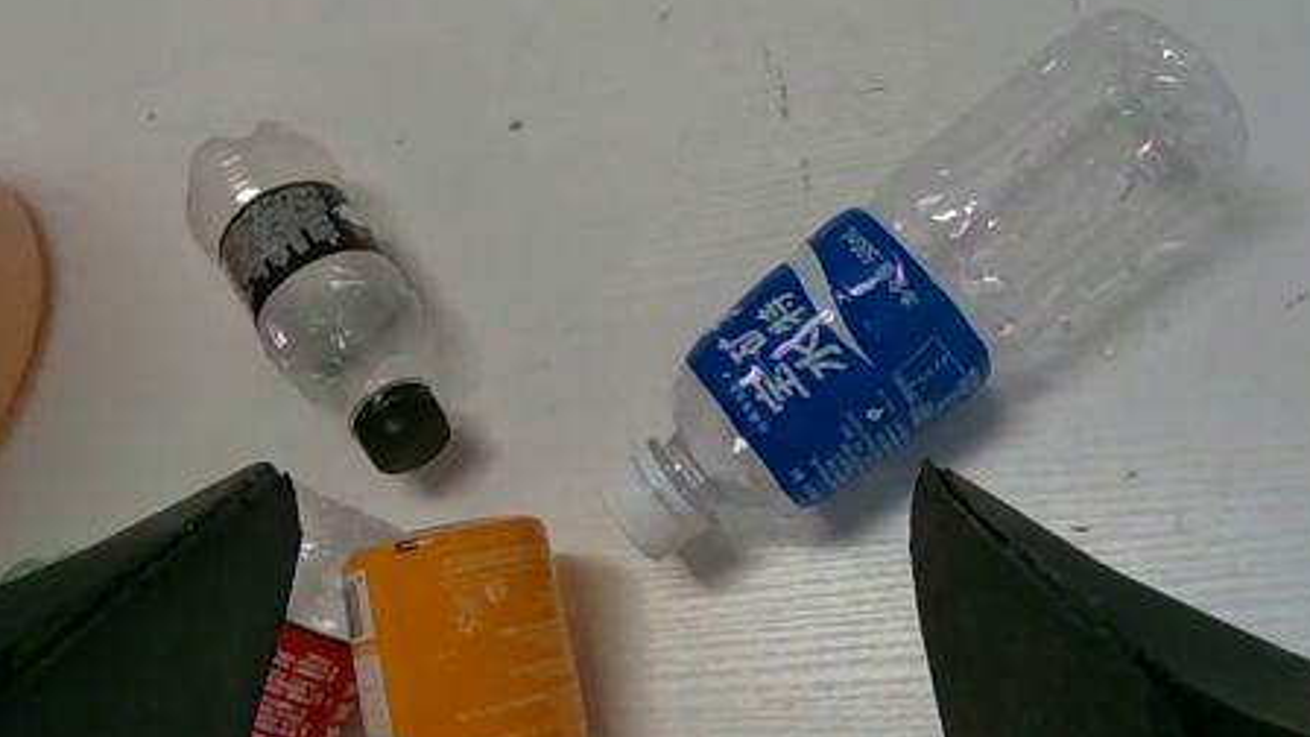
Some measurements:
[request] If the image were displayed upside down on a monitor, which of the blue-labelled bottle near column 1095, row 168 or the orange bottle near column 469, row 700 would a viewer see further up the screen? Format: JSON
[reply] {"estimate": "the orange bottle"}
[request] Which would take more wrapping paper to cover completely, the white cap near column 659, row 519 or the orange bottle near column 469, row 700? Format: JSON
[reply] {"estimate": "the orange bottle"}
[request] Is a leftward move in the image the correct choice for getting from the orange bottle near column 469, row 700 to the blue-labelled bottle near column 1095, row 168? Format: JSON
[reply] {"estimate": "no"}
[request] Which of the orange bottle near column 469, row 700 or the white cap near column 659, row 519 survives longer if the picture is cropped upward from its bottom? Format: JSON
[reply] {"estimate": "the white cap"}
[request] Suppose the camera faces due south. Is the blue-labelled bottle near column 1095, row 168 on the west or east side of the orange bottle near column 469, row 700? Format: JSON
[reply] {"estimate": "west"}
[request] If detections are sorted by top-left-origin y in ascending order, which comes first, the white cap near column 659, row 519 or the blue-labelled bottle near column 1095, row 168? Format: JSON
[reply] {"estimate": "the blue-labelled bottle"}
